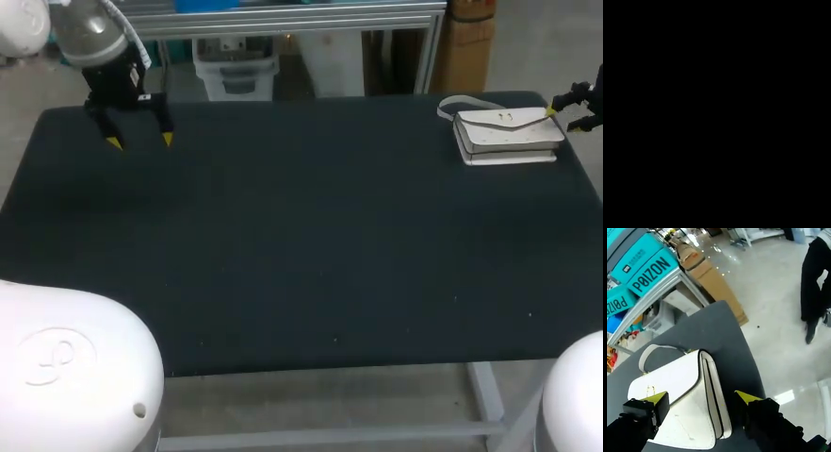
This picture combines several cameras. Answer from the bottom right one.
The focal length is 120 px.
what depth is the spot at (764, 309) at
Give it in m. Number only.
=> 1.152
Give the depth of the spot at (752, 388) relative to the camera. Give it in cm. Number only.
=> 15.4
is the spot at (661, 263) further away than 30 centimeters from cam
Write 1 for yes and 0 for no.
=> 1
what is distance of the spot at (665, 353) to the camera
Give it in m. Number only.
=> 0.260
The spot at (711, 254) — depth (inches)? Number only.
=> 89.8
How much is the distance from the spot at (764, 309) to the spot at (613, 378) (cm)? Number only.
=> 136.3
